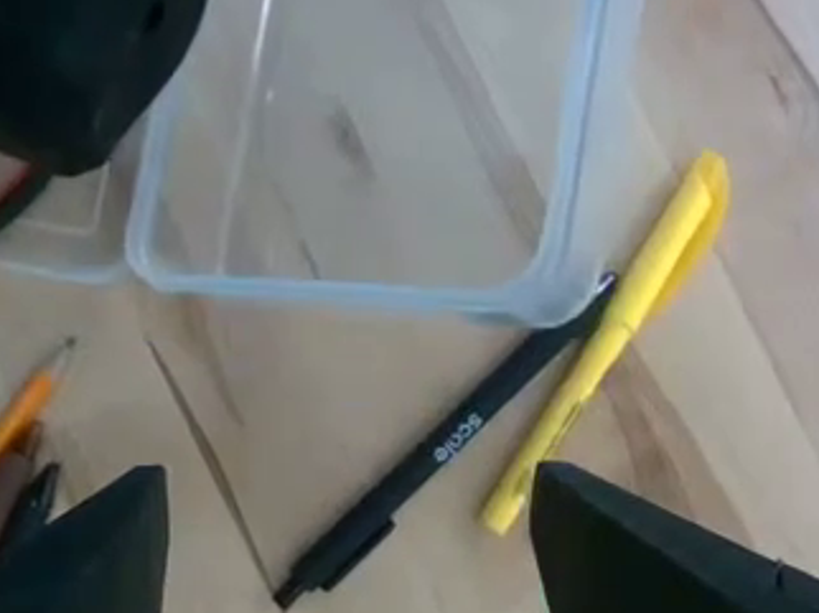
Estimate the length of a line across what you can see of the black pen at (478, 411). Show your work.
Physical size ~ 14.6 cm
Opposite edges: (284, 606), (613, 277)
Size in the image = sqrt((613 - 284)**2 + (606 - 277)**2) = 465 px
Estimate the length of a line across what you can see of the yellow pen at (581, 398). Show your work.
Physical size ~ 13.9 cm
Opposite edges: (498, 534), (726, 163)
Size in the image = sqrt((726 - 498)**2 + (534 - 163)**2) = 435 px
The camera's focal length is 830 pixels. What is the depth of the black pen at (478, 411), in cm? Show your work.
Distance from the camera = focal length * physical size / size in the image = 830 * 14.6 / 465 = 26.1 cm
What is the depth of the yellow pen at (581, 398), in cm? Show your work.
Distance from the camera = focal length * physical size / size in the image = 830 * 13.9 / 435 = 26.5 cm
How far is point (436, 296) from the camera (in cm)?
26.1
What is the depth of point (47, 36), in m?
0.143
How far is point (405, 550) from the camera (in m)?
0.256
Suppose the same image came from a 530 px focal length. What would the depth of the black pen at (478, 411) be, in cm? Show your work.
Distance from the camera = focal length * physical size / size in the image = 530 * 14.6 / 465 = 16.6 cm
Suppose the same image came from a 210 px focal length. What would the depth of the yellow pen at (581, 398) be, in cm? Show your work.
Distance from the camera = focal length * physical size / size in the image = 210 * 13.9 / 435 = 6.7 cm
